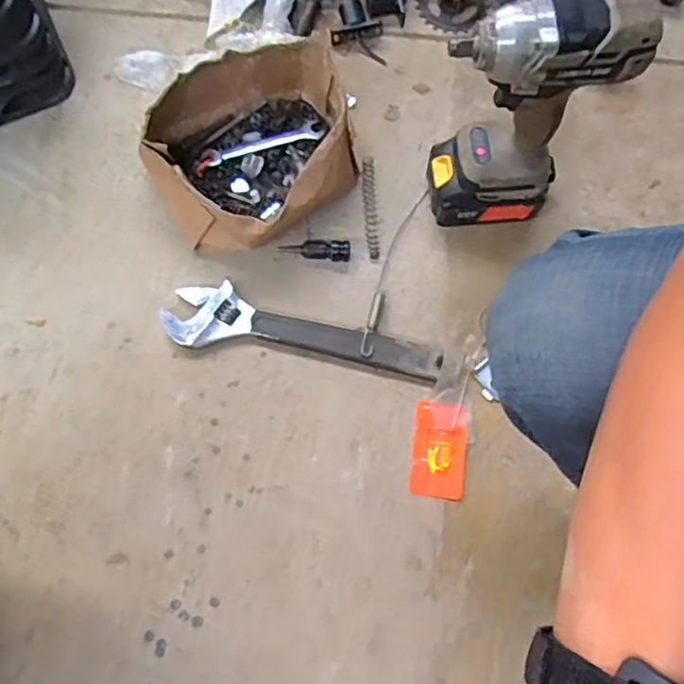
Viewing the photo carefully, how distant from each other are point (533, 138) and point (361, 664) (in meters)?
0.485

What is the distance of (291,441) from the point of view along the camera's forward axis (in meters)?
0.594

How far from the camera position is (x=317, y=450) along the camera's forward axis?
59.3 cm

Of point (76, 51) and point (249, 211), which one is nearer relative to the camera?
point (249, 211)

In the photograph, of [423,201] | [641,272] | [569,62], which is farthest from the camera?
[423,201]

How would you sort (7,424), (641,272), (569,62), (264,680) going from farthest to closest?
(7,424), (264,680), (569,62), (641,272)

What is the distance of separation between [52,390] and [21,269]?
134 mm

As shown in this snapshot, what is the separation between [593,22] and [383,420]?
0.371 metres

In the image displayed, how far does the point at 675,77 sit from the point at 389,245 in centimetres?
40.5

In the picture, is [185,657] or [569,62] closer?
[569,62]

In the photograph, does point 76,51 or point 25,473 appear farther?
point 76,51

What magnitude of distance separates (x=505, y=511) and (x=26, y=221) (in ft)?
1.882

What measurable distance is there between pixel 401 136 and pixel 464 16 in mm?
186

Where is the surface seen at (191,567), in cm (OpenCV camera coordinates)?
(-13.6, 20.4, 55.8)

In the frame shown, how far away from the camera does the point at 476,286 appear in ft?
2.118

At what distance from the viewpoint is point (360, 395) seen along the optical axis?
1.988 feet

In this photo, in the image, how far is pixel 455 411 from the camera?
1.977ft

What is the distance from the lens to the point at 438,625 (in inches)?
21.72

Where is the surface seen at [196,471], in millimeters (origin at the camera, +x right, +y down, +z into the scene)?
(-137, 123, 583)

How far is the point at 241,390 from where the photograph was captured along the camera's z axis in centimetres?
60.5

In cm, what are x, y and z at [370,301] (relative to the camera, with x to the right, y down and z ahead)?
(2.9, -4.1, 63.0)

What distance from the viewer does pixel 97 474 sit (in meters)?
0.585

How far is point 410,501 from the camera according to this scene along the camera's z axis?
58.0cm
